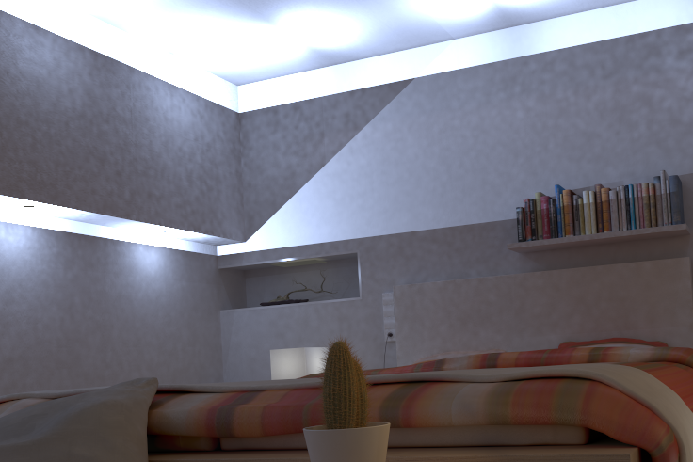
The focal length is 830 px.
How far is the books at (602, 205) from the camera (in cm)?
434.3
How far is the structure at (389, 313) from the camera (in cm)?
493.0
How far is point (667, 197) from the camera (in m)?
4.16
